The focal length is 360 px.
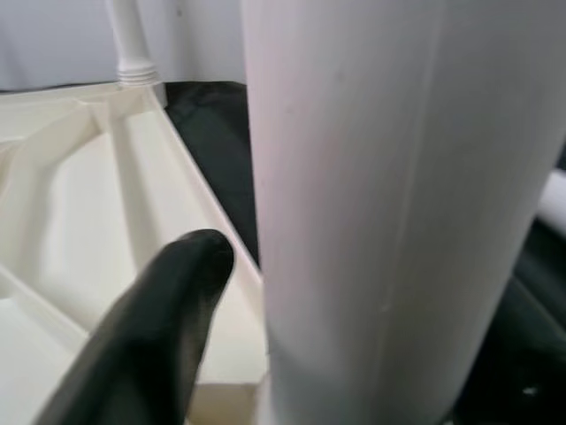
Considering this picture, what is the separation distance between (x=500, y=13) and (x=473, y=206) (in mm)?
25

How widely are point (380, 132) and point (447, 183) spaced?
12 mm

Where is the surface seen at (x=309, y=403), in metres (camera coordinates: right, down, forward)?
(0.005, 0.037, 0.067)

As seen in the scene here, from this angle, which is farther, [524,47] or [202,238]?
[202,238]

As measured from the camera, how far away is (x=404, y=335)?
0.211ft

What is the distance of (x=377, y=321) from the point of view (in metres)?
0.063

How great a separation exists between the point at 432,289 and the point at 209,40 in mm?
585

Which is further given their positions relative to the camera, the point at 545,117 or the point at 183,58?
the point at 183,58

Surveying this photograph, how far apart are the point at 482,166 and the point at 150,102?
20.51 inches

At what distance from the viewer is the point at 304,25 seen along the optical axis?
46 millimetres

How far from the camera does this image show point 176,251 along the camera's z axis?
0.259ft

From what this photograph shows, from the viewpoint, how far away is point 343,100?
49 mm

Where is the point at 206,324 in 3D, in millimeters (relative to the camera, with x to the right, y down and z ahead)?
(-15, 23, 72)

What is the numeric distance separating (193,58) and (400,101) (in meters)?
0.590

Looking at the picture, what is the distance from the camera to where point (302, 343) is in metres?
0.065

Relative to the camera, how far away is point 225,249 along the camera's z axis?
0.086 m

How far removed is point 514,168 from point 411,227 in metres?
0.016

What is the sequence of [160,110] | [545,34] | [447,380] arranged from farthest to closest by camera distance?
[160,110]
[447,380]
[545,34]

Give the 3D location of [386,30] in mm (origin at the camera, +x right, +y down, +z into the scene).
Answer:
(13, -22, 45)

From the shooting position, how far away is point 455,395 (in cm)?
6.5

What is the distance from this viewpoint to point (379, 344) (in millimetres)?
64

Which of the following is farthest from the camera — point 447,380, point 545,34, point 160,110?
point 160,110

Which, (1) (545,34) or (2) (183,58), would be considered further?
(2) (183,58)
